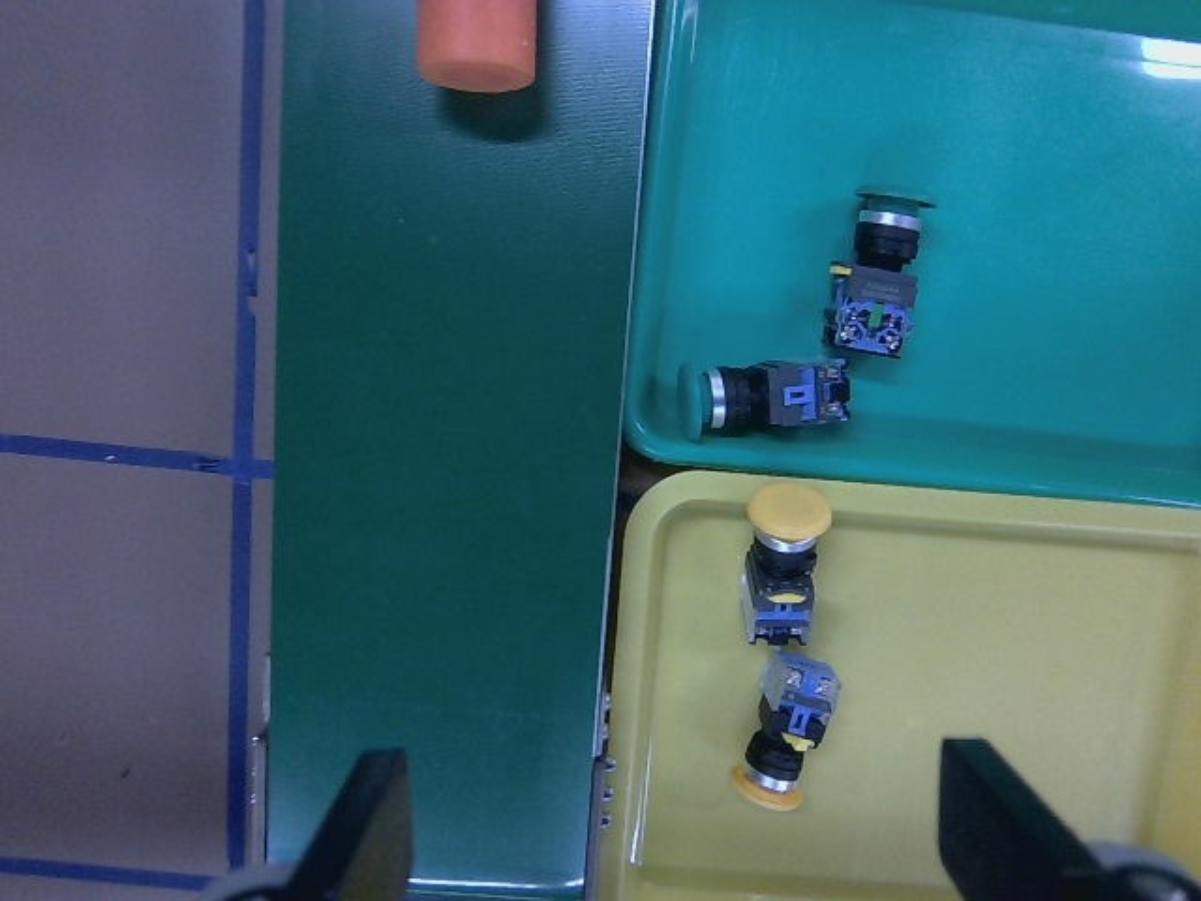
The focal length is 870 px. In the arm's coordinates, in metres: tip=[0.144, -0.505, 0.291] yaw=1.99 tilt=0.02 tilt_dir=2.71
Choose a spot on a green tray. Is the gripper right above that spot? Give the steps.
Green tray: pixel (1048, 374)
Going straight down, the gripper lands at: (619, 507)
Error right in the image ≈ 0.219 m
Error up in the image ≈ 0.063 m
Image right, in the arm's axes = (cos(yaw), sin(yaw)) = (cos(1.99), sin(1.99)) = (-0.407, 0.913)
Image up, in the arm's axes = (-sin(yaw), cos(yaw)) = (-0.913, -0.407)
Move = error right * image right + error up * image up = 0.219 * (-0.407, 0.913) + 0.063 * (-0.913, -0.407) = (-0.147, 0.174) m
Goal = tip + move = (0.144, -0.505) + (-0.147, 0.174) = (-0.003, -0.331) m
Distance to move = sqrt((-0.147)^2 + 0.174^2) = 0.228 m
Lined up (within 0.02 m)? 0.228 >= 0.02, so no
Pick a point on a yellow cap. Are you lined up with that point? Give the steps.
Yellow cap: pixel (785, 511)
Going straight down, the gripper lands at: (619, 507)
Error right in the image ≈ 0.075 m
Error up in the image ≈ 0.005 m
Image right, in the arm's axes = (cos(yaw), sin(yaw)) = (cos(1.99), sin(1.99)) = (-0.407, 0.913)
Image up, in the arm's axes = (-sin(yaw), cos(yaw)) = (-0.913, -0.407)
Move = error right * image right + error up * image up = 0.075 * (-0.407, 0.913) + 0.005 * (-0.913, -0.407) = (-0.035, 0.066) m
Goal = tip + move = (0.144, -0.505) + (-0.035, 0.066) = (0.109, -0.439) m
Distance to move = sqrt((-0.035)^2 + 0.066^2) = 0.075 m
Lined up (within 0.02 m)? 0.075 >= 0.02, so no
